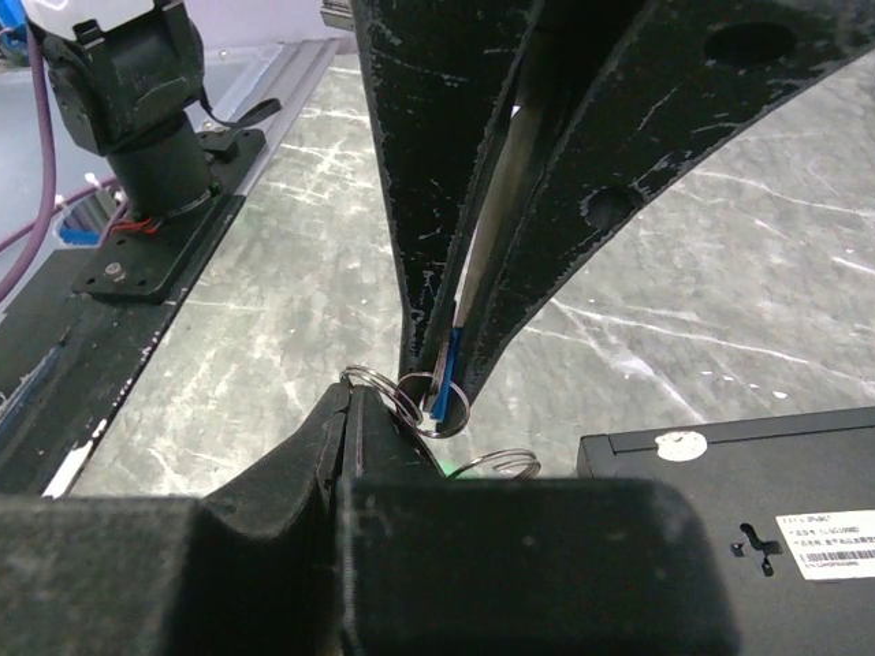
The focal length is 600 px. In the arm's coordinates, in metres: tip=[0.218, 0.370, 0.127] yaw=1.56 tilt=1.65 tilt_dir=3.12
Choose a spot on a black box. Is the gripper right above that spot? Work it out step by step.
Black box: pixel (820, 465)
Spot straight below the gripper: (410, 582)
Error right in the picture ≈ 0.152 m
Error up in the picture ≈ 0.022 m
Picture right, in the arm's axes = (cos(yaw), sin(yaw)) = (cos(1.56), sin(1.56)) = (0.011, 1.000)
Picture up, in the arm's axes = (-sin(yaw), cos(yaw)) = (-1.000, 0.011)
Move = error right × picture right + error up × picture up = 0.152 × (0.011, 1.000) + 0.022 × (-1.000, 0.011) = (-0.020, 0.152) m
Target = tip + move = (0.218, 0.370) + (-0.020, 0.152) = (0.198, 0.522) m
Length of the move = √((-0.020)² + 0.152²) = 0.153 m
Lined up (within 0.02 m)? 0.153 ≥ 0.02, so no
